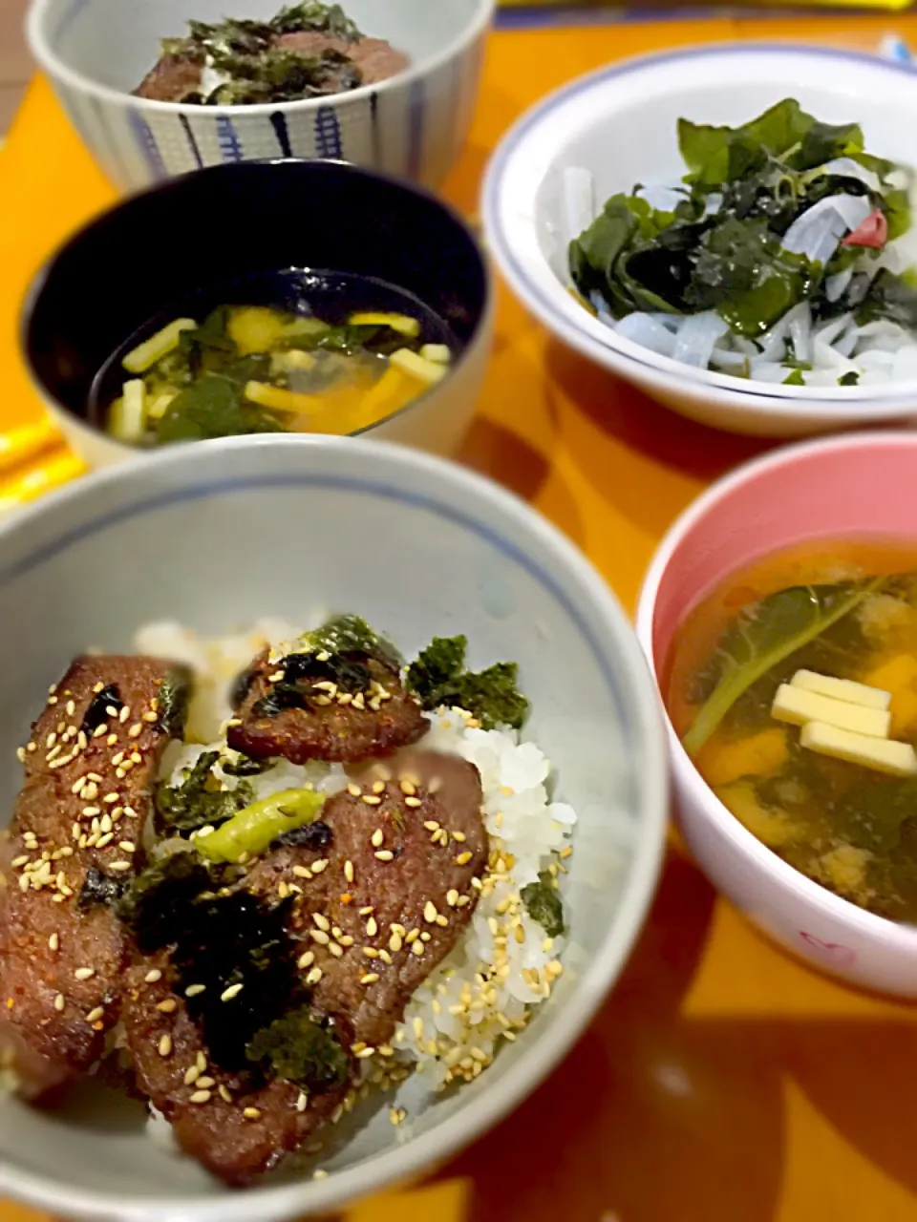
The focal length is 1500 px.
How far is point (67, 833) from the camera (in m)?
0.284
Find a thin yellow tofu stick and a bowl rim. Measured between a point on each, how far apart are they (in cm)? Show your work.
Thin yellow tofu stick: at (828, 712), depth ≈ 31.7 cm
Bowl rim: at (230, 171), depth ≈ 36.1 cm
Difference in the image plane ≈ 18.4 cm
Depth difference = 36.1 - 31.7 = 4.4 cm
Total distance = √(difference in the image plane² + depth difference²) = √(18.4² + 4.4²) = 18.9 cm
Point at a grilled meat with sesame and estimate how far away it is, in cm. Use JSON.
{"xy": [336, 952], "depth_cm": 27.2}
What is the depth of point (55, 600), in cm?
29.5
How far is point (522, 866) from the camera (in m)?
0.285
